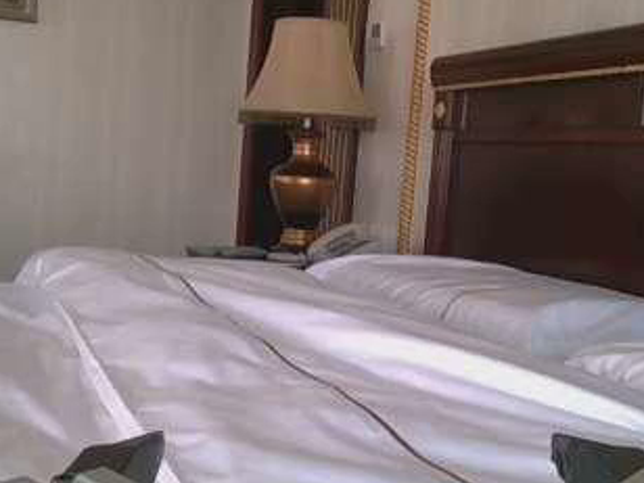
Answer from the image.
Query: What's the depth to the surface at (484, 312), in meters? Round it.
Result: 1.38m
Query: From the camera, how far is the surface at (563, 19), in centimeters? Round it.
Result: 183cm
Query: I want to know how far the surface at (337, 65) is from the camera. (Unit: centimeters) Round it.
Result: 247cm
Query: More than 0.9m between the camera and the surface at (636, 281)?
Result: Yes
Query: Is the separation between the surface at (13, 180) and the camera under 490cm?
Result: Yes
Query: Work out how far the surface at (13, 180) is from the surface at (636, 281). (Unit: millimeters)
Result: 2670mm
